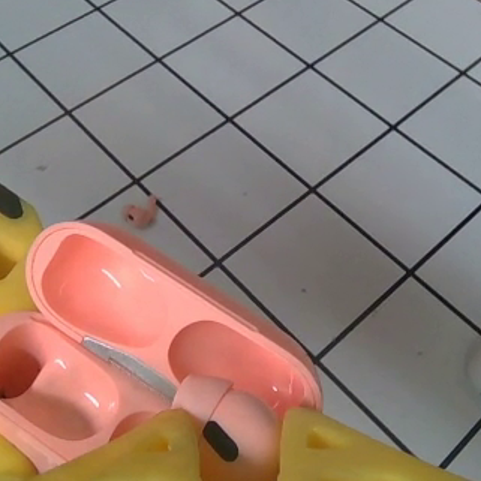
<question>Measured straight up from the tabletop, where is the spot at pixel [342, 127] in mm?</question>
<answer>Its height is 0 mm.</answer>
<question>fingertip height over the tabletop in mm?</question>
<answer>I'd estimate 286 mm.</answer>
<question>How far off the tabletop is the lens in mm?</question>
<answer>The camera is at 383 mm.</answer>
